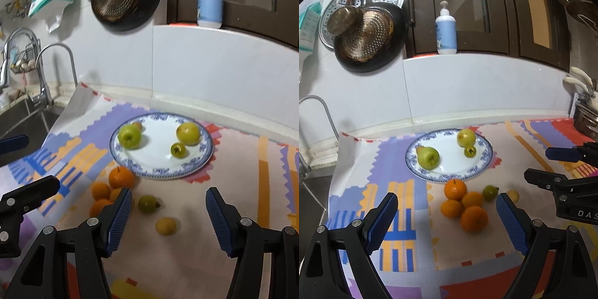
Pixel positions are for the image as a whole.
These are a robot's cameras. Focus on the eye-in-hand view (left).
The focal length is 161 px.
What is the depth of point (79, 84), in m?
0.409
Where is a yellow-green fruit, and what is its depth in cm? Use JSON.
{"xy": [187, 133], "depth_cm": 31.7}
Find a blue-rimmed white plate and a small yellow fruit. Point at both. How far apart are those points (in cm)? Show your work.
Blue-rimmed white plate: pixel (193, 168), depth ~ 27.6 cm
Small yellow fruit: pixel (165, 225), depth ~ 18.7 cm
Gap in the image plane ~ 7.8 cm
Depth gap = 27.6 - 18.7 = 8.9 cm
Total distance = sqrt(gap in the image plane**2 + depth gap**2) = sqrt(7.8**2 + 8.9**2) = 11.8 cm
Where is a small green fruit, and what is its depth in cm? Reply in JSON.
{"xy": [148, 203], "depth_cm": 21.1}
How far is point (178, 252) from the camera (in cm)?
17.7
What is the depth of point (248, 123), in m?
0.358
